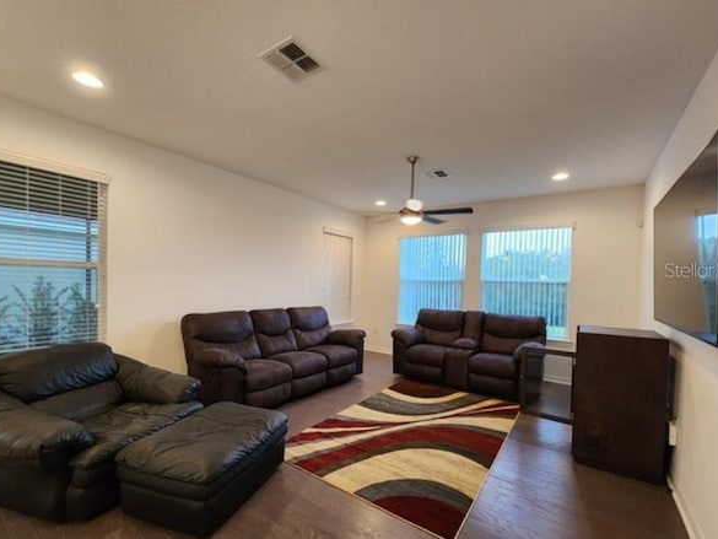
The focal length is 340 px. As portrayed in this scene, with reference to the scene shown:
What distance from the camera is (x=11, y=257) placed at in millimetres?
2713

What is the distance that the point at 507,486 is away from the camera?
2339 millimetres

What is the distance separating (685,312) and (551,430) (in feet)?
6.11

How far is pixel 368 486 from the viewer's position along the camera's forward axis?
230 cm

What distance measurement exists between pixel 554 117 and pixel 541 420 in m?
2.92

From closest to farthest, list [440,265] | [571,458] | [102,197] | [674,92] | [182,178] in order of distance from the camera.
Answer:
1. [674,92]
2. [571,458]
3. [102,197]
4. [182,178]
5. [440,265]

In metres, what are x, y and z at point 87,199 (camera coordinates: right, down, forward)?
(-2.52, -0.65, 3.14)

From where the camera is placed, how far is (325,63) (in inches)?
81.1

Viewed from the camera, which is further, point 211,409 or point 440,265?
point 440,265

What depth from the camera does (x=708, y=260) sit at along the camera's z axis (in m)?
1.62

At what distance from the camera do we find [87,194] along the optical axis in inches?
123

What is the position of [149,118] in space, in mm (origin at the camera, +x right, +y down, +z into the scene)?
(-1814, -1304, 2915)

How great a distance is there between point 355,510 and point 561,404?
2965mm

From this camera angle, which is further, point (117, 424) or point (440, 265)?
point (440, 265)

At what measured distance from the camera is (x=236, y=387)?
130 inches

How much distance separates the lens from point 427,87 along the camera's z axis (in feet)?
7.54

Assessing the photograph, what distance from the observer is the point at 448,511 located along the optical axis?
2.08 metres

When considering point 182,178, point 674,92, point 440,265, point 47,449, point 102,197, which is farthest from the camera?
point 440,265

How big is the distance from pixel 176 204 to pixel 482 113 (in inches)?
129

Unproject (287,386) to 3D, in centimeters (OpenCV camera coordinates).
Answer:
(-79, 129, 372)

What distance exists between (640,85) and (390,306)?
16.2 ft

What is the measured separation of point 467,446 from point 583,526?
0.99 m

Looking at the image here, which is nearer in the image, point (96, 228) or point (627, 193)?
point (96, 228)
